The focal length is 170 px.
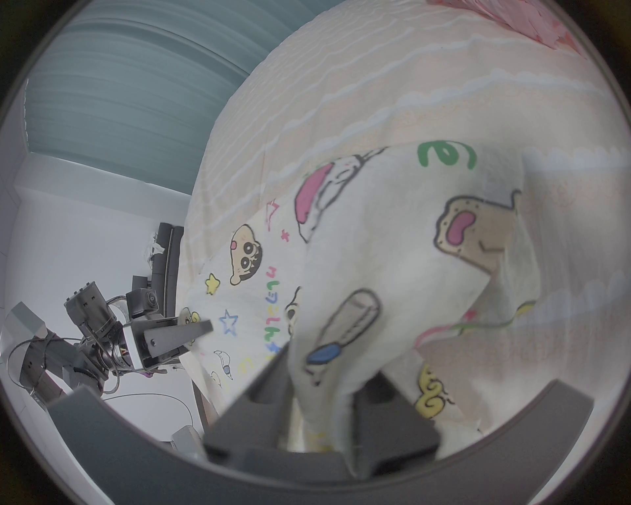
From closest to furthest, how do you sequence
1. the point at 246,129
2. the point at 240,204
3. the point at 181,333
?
1. the point at 181,333
2. the point at 240,204
3. the point at 246,129

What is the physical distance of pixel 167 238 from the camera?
1596 mm

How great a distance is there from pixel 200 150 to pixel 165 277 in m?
1.390

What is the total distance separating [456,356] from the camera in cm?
6.3

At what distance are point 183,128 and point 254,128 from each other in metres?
1.480

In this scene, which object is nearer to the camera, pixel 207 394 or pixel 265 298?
pixel 265 298

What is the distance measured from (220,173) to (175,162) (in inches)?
66.65

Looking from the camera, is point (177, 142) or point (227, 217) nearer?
point (227, 217)

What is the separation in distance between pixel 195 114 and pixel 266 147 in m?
1.476

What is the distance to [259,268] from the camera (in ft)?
0.520

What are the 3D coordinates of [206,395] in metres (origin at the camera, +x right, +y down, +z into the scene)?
(-0.254, 0.331, 0.282)

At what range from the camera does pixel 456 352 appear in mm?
64

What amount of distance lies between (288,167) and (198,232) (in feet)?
1.212

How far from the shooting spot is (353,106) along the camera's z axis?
0.439ft

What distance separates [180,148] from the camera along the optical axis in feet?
3.936

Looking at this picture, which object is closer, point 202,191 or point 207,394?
point 207,394

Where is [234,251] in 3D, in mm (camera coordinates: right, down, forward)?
(-89, -2, 178)

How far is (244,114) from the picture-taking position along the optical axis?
0.391 m

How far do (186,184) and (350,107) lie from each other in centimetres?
230.7

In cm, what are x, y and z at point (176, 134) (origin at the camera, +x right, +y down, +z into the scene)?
(-122.9, -105.2, 104.3)

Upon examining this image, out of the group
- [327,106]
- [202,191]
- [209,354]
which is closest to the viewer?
[327,106]

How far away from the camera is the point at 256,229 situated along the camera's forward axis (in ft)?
0.530

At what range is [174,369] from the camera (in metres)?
1.459
